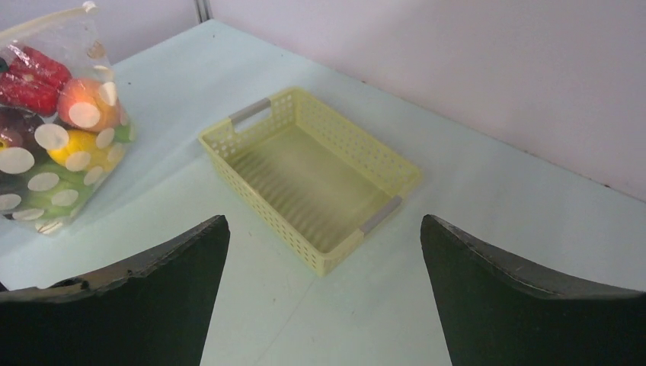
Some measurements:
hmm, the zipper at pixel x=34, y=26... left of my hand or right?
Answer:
left
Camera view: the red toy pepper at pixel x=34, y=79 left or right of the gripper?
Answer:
left
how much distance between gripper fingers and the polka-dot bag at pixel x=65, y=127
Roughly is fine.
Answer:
39 cm
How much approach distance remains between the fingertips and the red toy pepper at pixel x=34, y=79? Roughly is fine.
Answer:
23 cm
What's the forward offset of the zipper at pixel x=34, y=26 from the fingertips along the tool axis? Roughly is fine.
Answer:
27 cm
